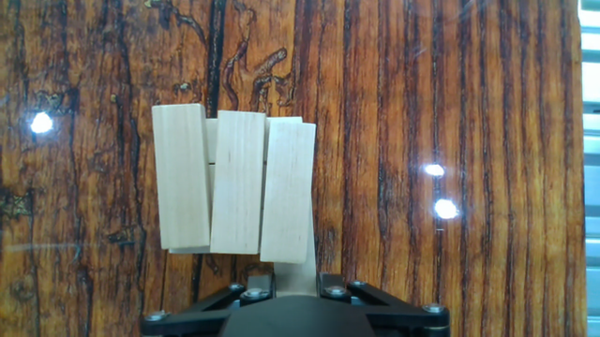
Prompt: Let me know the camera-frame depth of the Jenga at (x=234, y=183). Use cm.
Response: 22.4 cm

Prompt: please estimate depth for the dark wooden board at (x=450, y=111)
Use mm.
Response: 322 mm

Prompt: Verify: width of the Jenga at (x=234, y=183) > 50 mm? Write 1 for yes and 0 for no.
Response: 0

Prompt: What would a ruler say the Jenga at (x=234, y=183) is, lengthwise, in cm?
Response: 7.5 cm

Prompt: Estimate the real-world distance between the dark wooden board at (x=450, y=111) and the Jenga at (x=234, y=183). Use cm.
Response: 18.4 cm

